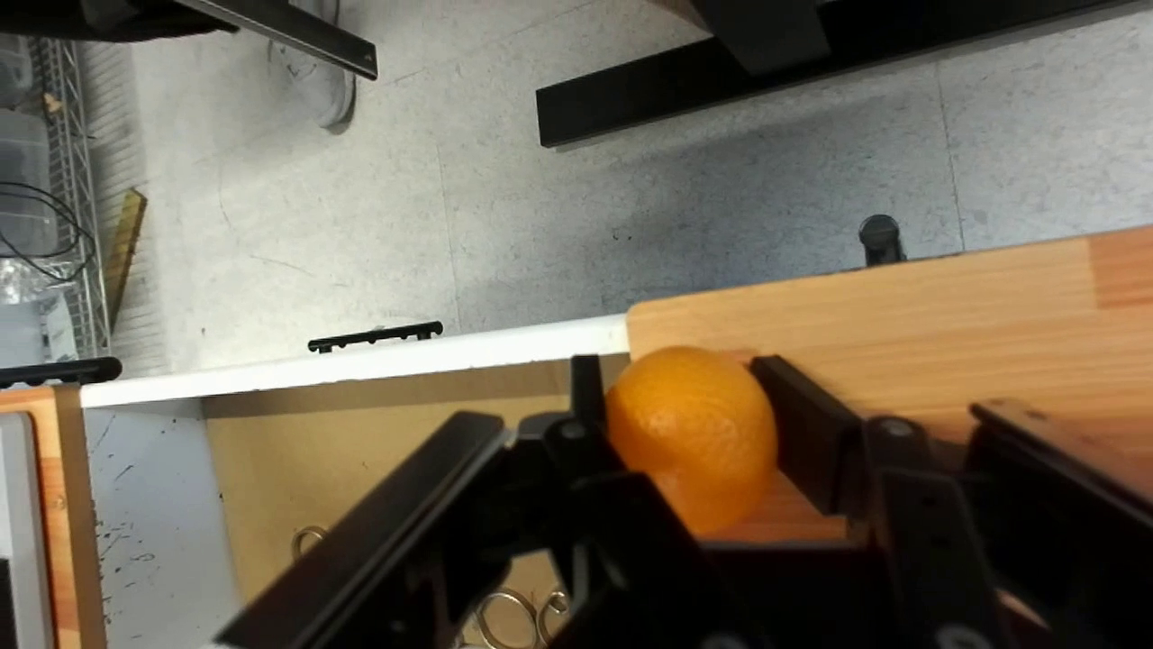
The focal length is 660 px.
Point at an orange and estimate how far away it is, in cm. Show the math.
Location: (690, 413)
Endpoints: (633, 363), (763, 495)
Apparent span = √((763 − 633)² + (495 − 363)²) = 185 px
True span ≈ 4.3 cm
Depth = focal length × true span ÷ apparent span = 660 × 4.3 ÷ 185 = 15.3 cm
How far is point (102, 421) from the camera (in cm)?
37.3
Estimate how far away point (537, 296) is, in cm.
83.2
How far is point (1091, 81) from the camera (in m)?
0.56
